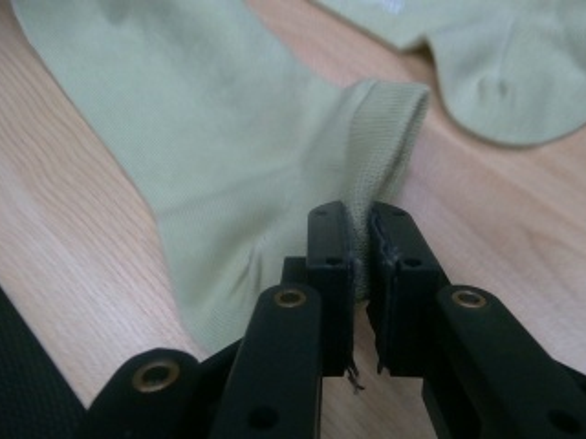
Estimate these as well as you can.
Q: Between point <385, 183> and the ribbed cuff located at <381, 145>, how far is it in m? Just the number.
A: 0.010
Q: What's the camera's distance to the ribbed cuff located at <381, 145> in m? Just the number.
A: 0.105
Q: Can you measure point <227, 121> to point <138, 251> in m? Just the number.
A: 0.053
